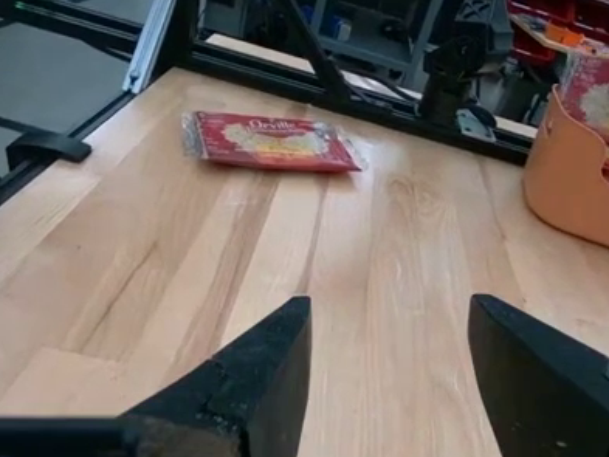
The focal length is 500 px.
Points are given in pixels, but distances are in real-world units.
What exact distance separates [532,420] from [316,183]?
430 millimetres

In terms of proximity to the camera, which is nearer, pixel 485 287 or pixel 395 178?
pixel 485 287

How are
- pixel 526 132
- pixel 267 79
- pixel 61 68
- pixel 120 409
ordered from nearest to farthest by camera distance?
pixel 120 409 → pixel 267 79 → pixel 526 132 → pixel 61 68

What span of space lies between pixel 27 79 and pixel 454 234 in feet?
7.743

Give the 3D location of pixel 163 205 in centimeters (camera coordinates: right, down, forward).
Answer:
(-11.3, -1.9, 41.4)

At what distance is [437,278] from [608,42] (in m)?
3.189

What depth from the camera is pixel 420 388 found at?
0.318 m

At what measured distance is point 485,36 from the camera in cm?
58.1

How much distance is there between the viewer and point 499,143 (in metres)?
0.648

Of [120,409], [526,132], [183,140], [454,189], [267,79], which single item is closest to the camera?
[120,409]

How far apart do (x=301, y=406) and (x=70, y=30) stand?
70.4 cm

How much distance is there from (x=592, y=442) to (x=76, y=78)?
267.4 centimetres

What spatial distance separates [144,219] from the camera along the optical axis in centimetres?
39.4

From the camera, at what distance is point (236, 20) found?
263.9 centimetres

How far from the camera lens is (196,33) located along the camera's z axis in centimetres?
64.1

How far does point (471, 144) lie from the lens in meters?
0.652

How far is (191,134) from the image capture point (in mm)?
510

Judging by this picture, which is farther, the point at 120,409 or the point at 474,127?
the point at 474,127

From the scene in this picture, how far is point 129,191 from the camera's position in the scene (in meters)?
0.419

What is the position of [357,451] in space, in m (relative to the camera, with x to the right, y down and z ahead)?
(0.029, 0.122, 0.272)

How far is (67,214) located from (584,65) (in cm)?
53.9

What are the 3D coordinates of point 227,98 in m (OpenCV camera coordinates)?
(-0.092, -0.157, 0.613)

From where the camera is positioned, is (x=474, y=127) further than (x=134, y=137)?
Yes
